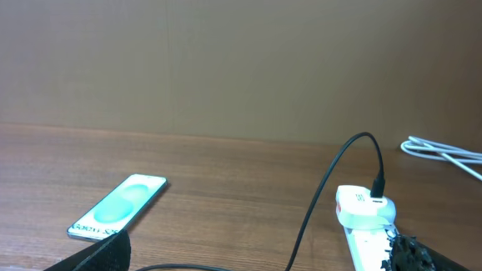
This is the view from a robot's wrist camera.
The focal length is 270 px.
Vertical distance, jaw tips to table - 0.19 m.
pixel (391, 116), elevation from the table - 0.08 m.
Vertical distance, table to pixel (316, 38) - 0.23 m.
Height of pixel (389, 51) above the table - 0.21 m.
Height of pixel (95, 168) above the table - 0.00 m.
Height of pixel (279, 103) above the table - 0.09 m.
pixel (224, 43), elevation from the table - 0.21 m.
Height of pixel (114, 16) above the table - 0.25 m.
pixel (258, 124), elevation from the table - 0.04 m.
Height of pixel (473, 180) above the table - 0.00 m.
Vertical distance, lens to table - 0.26 m.
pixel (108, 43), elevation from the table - 0.20 m.
